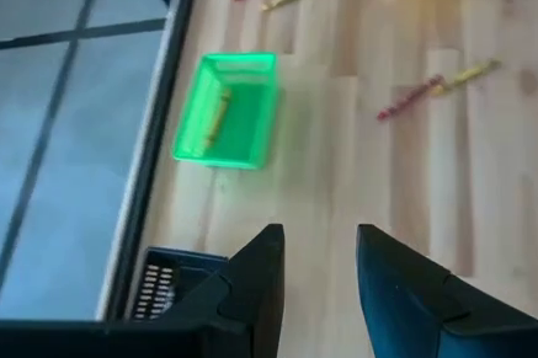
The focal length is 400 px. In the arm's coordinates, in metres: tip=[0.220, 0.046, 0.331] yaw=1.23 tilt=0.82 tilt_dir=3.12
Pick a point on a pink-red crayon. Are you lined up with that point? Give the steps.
Pink-red crayon: pixel (437, 79)
Going straight down, the gripper lands at: (406, 322)
Gap right in the image ≈ 0.070 m
Gap up in the image ≈ 0.277 m
Image right, in the arm's axes = (cos(yaw), sin(yaw)) = (cos(1.23), sin(1.23)) = (0.334, 0.942)
Image up, in the arm's axes = (-sin(yaw), cos(yaw)) = (-0.942, 0.334)
Move = gap right * image right + gap up * image up = 0.070 * (0.334, 0.942) + 0.277 * (-0.942, 0.334) = (-0.238, 0.158) m
Target = tip + move = (0.220, 0.046) + (-0.238, 0.158) = (-0.018, 0.204) m
Length of the move = sqrt((-0.238)^2 + 0.158^2) = 0.286 m
Lined up (within 0.02 m)? 0.286 >= 0.02, so no
